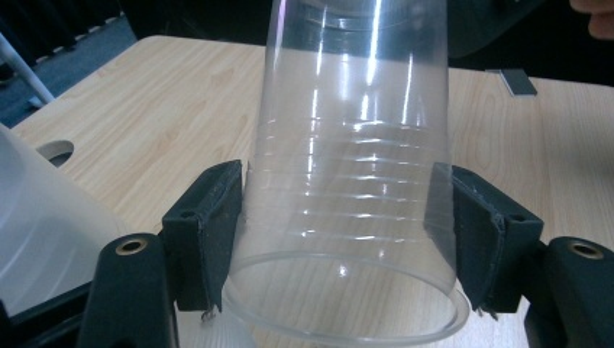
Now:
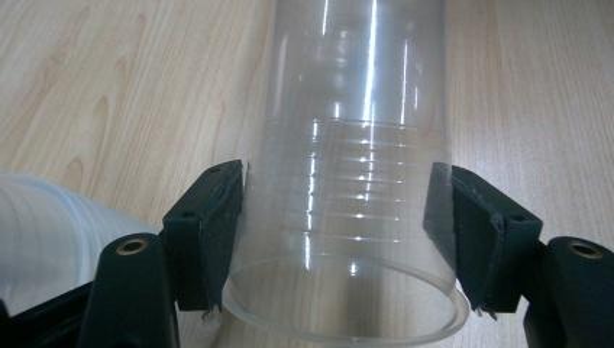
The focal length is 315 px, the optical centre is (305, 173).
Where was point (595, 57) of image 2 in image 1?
out of view
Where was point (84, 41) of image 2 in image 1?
[195, 126]
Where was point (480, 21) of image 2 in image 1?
[535, 183]
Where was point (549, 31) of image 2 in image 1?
[602, 207]
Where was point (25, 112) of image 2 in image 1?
[134, 172]
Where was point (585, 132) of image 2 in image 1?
out of view
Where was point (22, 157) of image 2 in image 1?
[121, 209]
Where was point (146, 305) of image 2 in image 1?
on the gripper
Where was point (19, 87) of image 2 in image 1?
[136, 152]
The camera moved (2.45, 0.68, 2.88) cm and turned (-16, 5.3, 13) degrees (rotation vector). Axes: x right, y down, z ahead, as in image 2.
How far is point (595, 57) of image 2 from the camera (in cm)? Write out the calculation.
Match in image 1: out of view, so can't triangulate
Estimated depth: about 18.7 cm
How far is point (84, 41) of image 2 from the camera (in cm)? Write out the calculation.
Match in image 1: (195, 126)
Lens distortion: small
Without the rotation = (195, 126) rotated by (16, -5.3, -13) degrees = (132, 60)
Shift in x = 132 - 84 = 48 px
Pixels from centre = 132 - 305 = -173 px
Depth = (focal length * move right - pixels from centre * move ahead) / shift = (315 * 2.45 - (-173) * 2.88) / 48 = (771.75 - (-498.24)) / 48 = 1269.99 / 48 = 26.5 cm
